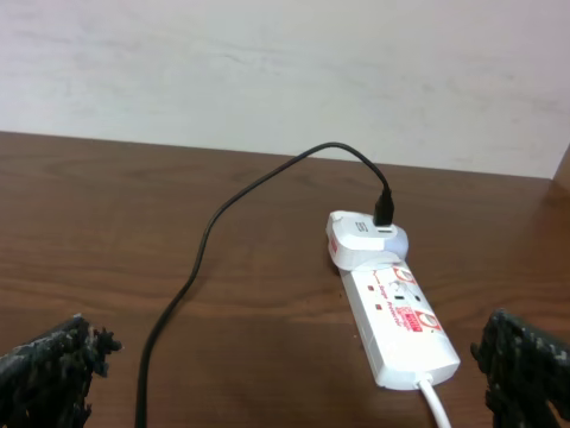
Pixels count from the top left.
**Question:** The narrow white power strip seen at x=401, y=314 is how far from the camera? [cm]
**Answer:** 31.1 cm

**Question:** Is the separation between the spot at pixel x=434, y=96 and the camera under 100 cm? Reply YES or NO.
**Answer:** YES

**Question:** How far from the camera would you say the spot at pixel x=204, y=250 is? [cm]
**Answer:** 39.1 cm

